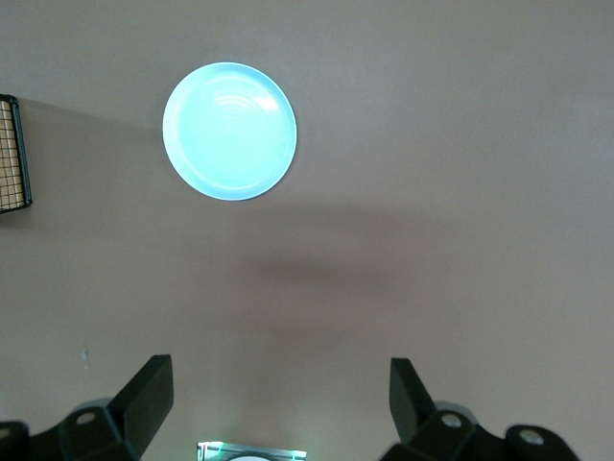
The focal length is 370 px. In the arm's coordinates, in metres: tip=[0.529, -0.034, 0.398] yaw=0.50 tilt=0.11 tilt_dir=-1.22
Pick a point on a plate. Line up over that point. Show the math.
Plate: at (228, 124)
Spot straight below the gripper: (303, 212)
Error right in the picture ≈ -0.104 m
Error up in the picture ≈ 0.129 m
Picture right, in the arm's axes = (cos(yaw), sin(yaw)) = (cos(0.50), sin(0.50)) = (0.878, 0.479)
Picture up, in the arm's axes = (-sin(yaw), cos(yaw)) = (-0.479, 0.878)
Move = error right × picture right + error up × picture up = -0.104 × (0.878, 0.479) + 0.129 × (-0.479, 0.878) = (-0.153, 0.063) m
Target = tip + move = (0.529, -0.034) + (-0.153, 0.063) = (0.376, 0.029) m
Length of the move = √((-0.153)² + 0.063²) = 0.165 m
Lined up already (within 0.02 m)? 0.165 ≥ 0.02, so no
